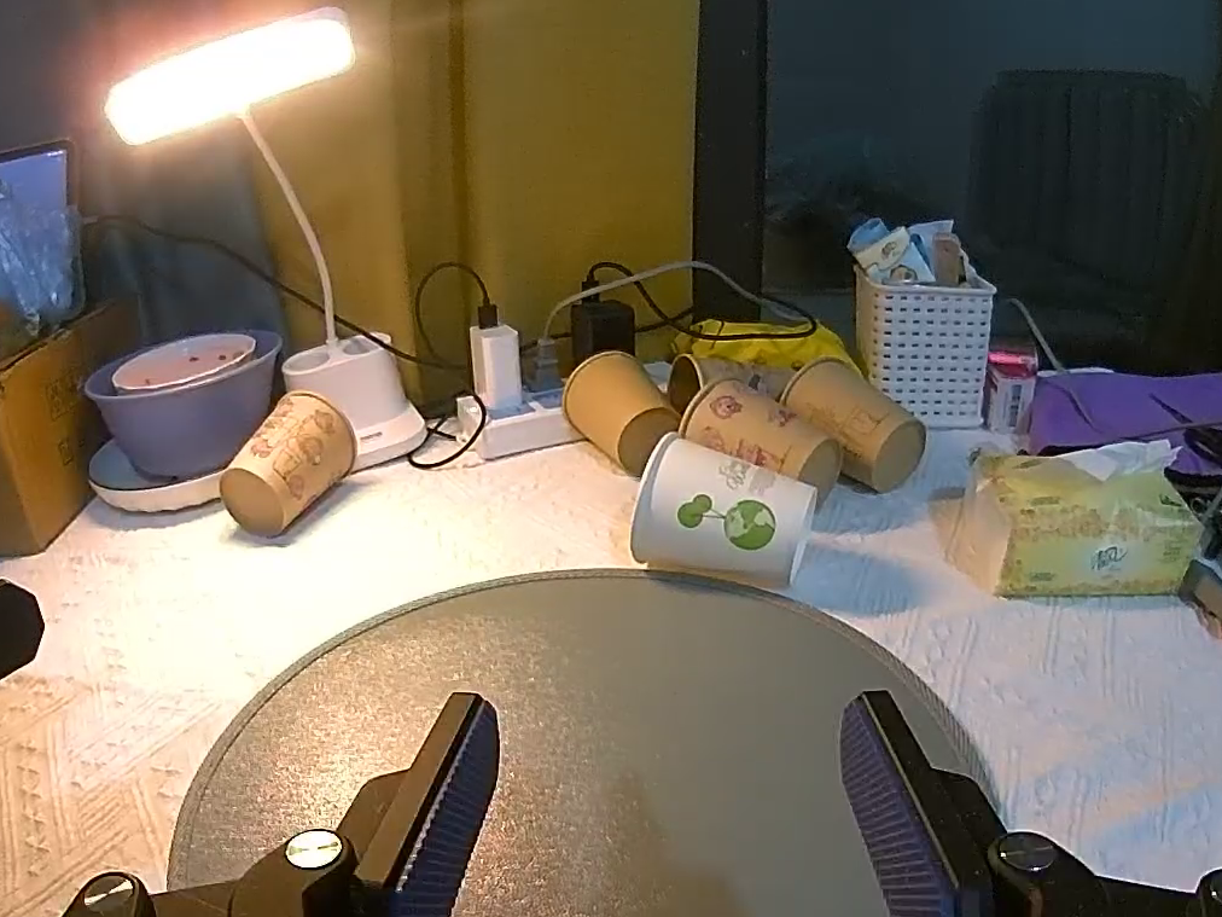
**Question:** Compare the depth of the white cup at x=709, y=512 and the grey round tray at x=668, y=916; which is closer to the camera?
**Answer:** The grey round tray.

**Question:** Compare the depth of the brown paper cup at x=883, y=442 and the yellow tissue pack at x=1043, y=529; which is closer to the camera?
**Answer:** The yellow tissue pack.

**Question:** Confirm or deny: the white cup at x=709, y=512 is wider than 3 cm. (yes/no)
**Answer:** Yes.

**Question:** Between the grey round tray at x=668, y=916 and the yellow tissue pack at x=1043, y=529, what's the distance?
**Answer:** 25.8 cm.

